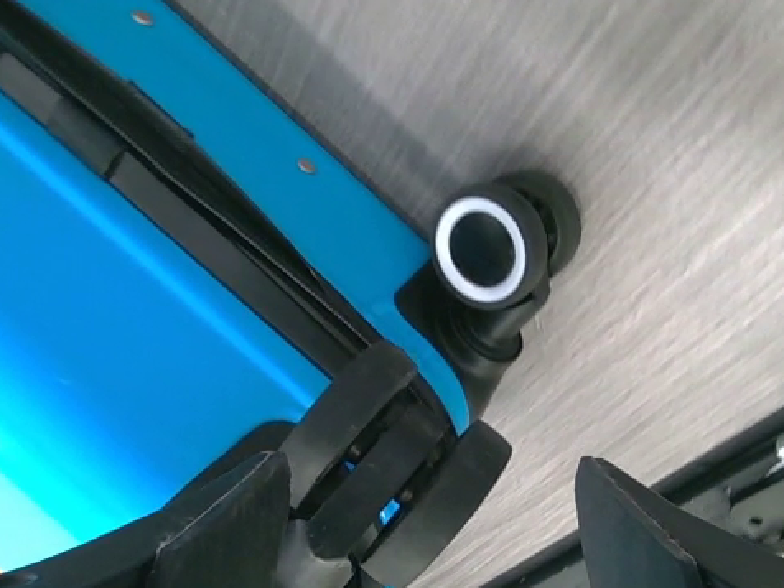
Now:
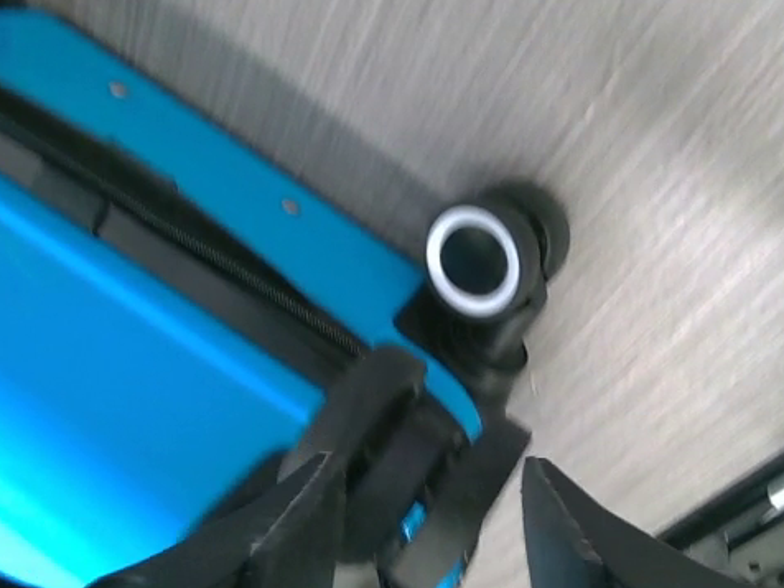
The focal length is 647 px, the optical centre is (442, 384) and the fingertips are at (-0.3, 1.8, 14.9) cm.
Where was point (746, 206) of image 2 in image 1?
[775, 126]
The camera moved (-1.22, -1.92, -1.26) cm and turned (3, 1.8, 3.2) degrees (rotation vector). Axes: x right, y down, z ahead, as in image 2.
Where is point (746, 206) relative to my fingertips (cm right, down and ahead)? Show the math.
In image 1: (775, 126)
Lens distortion: small
Without the rotation = (775, 126) rotated by (-3, -1.8, -3.2) degrees = (730, 151)
Parallax in y = 151 - 206 = -55 px
Pixels from centre = 151 - 384 = -233 px
Depth = (focal length × move down - pixels from centre × move ahead) / parallax = (647 × (-1.92) - (-233) × (-1.26)) / (-55) = (-1242.24 - 293.58) / (-55) = -1535.82 / (-55) = 27.9 cm
Right of the camera = (x - centre x) × depth / focal length = (746 - 442) × 27.9 / 647 = 13.1 cm
Down from the camera = (y - centre y) × depth / focal length = (206 - 384) × 27.9 / 647 = -7.7 cm
Offset = (right, down, depth) - fingertips = (13.1, -7.7, 27.9) - (-0.3, 1.8, 14.9) = (13.4, -9.5, 13.0) cm
Would the fingertips close on that exact spot? no
